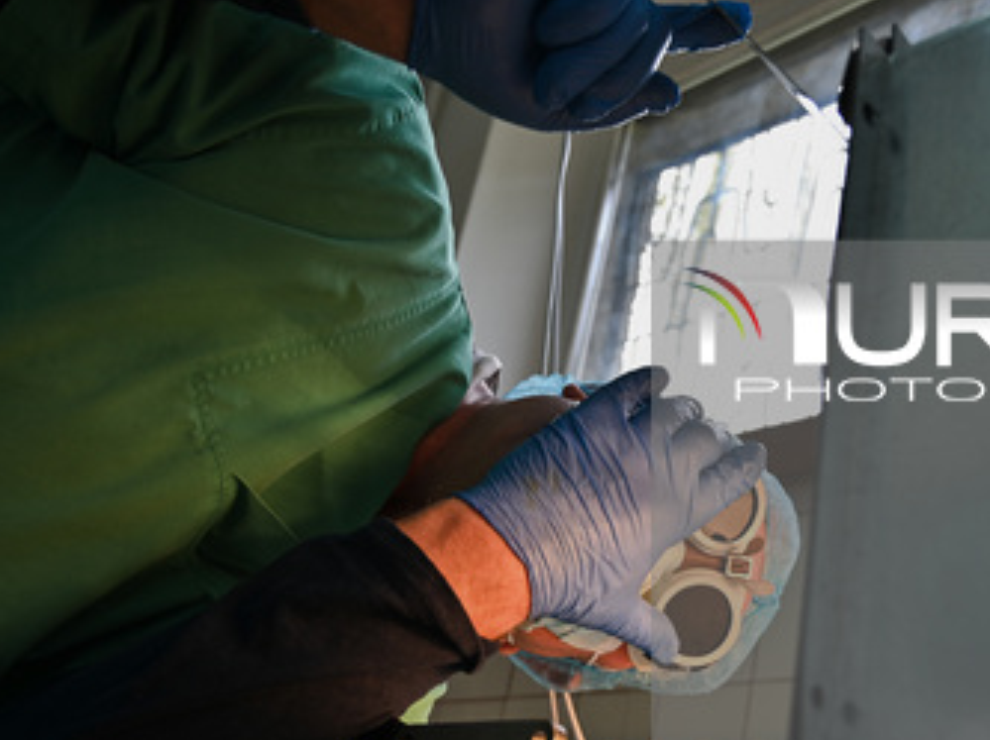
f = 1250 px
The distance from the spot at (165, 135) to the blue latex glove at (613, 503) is 30.2 cm.
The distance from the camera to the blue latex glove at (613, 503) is 72.0 cm.
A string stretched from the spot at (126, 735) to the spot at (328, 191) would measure 28.7 cm.
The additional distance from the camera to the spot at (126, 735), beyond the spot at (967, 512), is 15.9 cm.
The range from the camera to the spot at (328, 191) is 64.0 cm.
